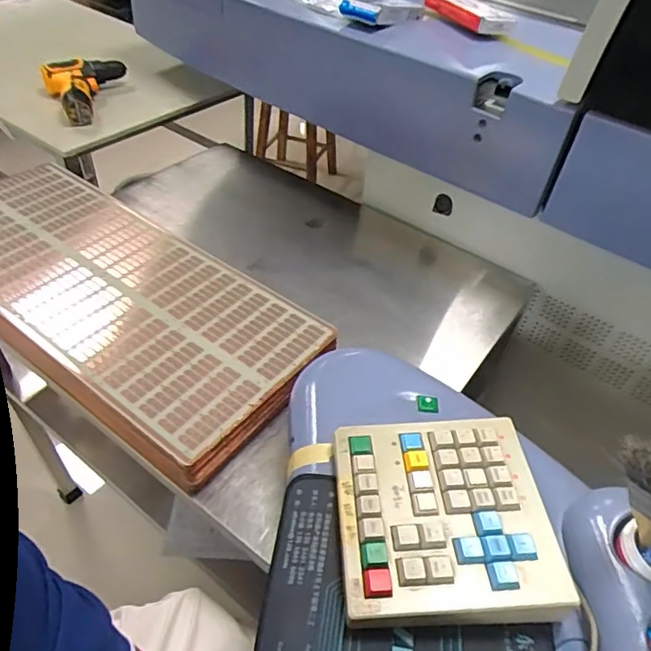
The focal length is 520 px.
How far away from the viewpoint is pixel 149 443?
0.544 meters

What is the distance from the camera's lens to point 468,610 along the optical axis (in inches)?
13.88

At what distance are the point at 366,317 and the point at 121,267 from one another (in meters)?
0.350

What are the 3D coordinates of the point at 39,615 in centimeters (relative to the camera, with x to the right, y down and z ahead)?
(-11.3, 11.4, 20.6)

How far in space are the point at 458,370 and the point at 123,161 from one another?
1.174 m

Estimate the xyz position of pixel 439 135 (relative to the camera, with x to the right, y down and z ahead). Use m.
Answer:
(0.170, -0.282, 0.774)

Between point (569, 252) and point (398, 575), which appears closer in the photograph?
point (398, 575)

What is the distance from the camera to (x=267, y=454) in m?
0.588

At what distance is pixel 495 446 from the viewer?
0.440 metres

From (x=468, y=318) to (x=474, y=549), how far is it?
1.472ft

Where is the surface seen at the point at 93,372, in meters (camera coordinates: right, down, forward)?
(-0.262, 0.053, 0.589)

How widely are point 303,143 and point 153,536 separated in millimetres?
1885

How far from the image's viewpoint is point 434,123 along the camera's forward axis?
773mm

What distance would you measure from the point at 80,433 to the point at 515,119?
86.2 centimetres

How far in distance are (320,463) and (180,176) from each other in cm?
73.4

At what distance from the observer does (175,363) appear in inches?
23.90

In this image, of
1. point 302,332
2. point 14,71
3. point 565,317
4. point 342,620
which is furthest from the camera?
point 14,71

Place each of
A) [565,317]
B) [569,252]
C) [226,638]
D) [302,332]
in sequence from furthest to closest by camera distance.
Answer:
[565,317] > [569,252] > [302,332] > [226,638]

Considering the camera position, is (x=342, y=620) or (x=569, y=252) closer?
(x=342, y=620)

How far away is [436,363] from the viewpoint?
719 mm

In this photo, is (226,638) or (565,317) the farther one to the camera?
(565,317)

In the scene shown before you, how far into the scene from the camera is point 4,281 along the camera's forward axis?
0.679 meters

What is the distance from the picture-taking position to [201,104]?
107.4 centimetres
